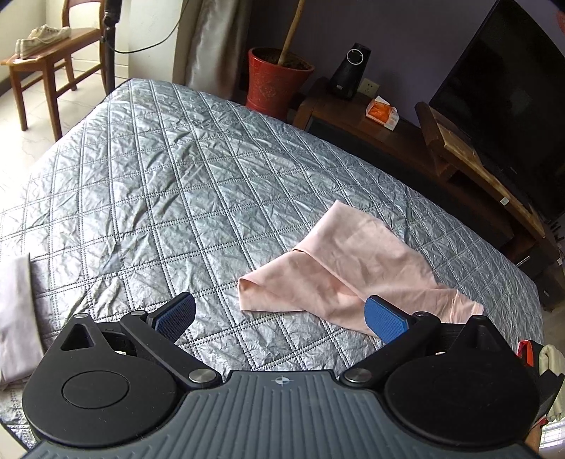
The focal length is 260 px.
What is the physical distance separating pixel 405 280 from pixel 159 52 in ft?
3.798

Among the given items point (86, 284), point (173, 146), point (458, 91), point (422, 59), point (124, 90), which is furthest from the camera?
point (422, 59)

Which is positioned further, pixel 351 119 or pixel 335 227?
pixel 351 119

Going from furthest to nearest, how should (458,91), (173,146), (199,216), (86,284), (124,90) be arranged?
(458,91), (124,90), (173,146), (199,216), (86,284)

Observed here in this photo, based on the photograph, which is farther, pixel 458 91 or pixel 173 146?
pixel 458 91

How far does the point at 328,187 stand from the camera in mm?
443

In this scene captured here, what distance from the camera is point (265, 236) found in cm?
35.4

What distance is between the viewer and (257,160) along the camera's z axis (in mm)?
429

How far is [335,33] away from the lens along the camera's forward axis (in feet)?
3.132

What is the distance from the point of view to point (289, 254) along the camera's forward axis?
0.324 meters

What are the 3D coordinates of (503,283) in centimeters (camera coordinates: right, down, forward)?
(55.5, 11.7, 48.1)

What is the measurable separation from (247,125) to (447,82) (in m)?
0.838

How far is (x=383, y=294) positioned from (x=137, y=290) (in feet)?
1.012

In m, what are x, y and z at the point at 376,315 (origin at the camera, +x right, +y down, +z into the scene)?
(0.047, 0.039, 0.121)

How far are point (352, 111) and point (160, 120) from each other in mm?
808

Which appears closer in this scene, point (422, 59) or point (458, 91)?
point (458, 91)

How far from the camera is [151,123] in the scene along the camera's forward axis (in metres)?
0.411

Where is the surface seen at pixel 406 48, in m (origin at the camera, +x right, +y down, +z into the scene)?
(0.590, -0.890, 0.911)

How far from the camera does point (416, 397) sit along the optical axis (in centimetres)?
4.7

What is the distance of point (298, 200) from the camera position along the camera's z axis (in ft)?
1.339

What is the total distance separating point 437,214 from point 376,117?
62.9 centimetres

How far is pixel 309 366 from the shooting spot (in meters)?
0.275

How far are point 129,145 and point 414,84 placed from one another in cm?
129.0
